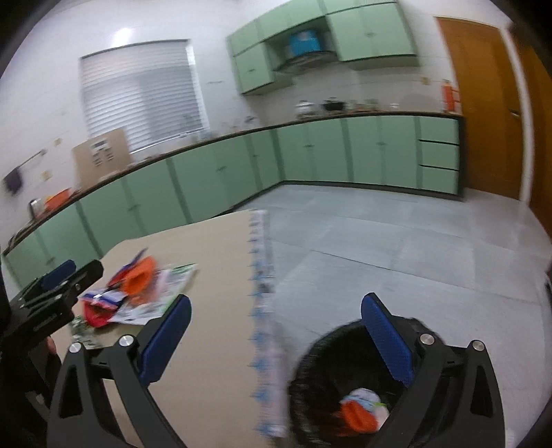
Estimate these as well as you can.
**Question:** Camera-to-grey floor at (x=396, y=248) range?
**Answer:** 3.6 feet

